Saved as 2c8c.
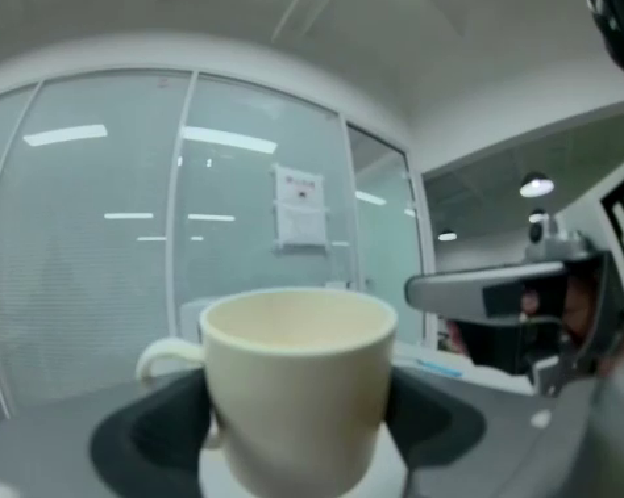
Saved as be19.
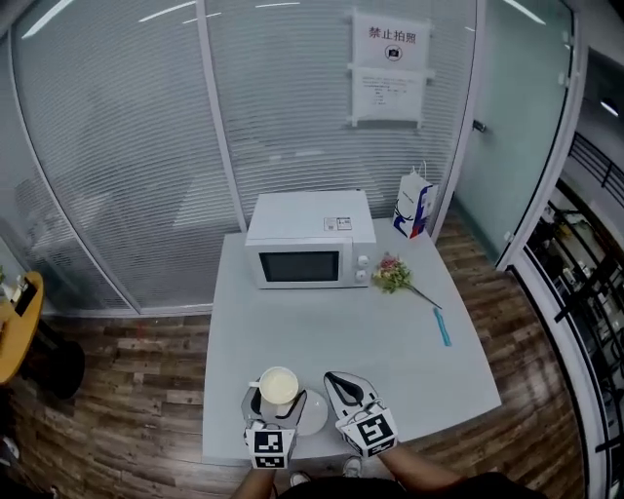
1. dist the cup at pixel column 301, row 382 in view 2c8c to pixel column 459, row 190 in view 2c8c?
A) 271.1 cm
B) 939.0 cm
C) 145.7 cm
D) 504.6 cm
D) 504.6 cm
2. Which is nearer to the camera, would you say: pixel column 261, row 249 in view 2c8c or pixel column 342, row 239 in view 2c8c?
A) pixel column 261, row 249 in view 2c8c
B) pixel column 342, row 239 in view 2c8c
A) pixel column 261, row 249 in view 2c8c
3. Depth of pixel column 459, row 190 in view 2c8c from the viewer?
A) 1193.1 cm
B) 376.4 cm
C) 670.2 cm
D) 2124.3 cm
B) 376.4 cm
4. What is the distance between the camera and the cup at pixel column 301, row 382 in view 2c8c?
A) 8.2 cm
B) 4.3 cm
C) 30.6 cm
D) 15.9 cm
B) 4.3 cm
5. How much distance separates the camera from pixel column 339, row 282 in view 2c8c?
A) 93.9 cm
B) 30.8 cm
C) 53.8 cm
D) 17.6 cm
A) 93.9 cm
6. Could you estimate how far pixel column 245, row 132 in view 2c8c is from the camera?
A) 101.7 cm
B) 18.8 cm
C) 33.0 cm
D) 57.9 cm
A) 101.7 cm
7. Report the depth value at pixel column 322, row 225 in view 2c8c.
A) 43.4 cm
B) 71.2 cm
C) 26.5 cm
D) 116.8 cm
D) 116.8 cm
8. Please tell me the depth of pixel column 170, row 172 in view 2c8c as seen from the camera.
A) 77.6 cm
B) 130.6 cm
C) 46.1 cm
A) 77.6 cm
